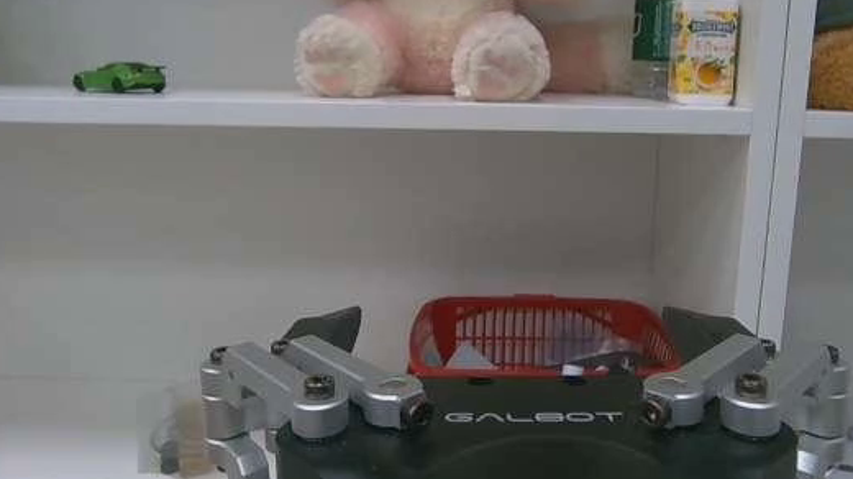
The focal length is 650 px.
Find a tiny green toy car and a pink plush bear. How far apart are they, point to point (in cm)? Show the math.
Tiny green toy car: pixel (122, 76), depth ≈ 50.7 cm
Pink plush bear: pixel (428, 22), depth ≈ 53.7 cm
Gap across the image ≈ 24.5 cm
Depth gap = 53.7 - 50.7 = 3.0 cm
Straight-line distance = √(gap across the image² + depth gap²) = √(24.5² + 3.0²) = 24.7 cm
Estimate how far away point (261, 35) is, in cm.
68.6
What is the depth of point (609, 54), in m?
0.618
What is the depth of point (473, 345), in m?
0.719
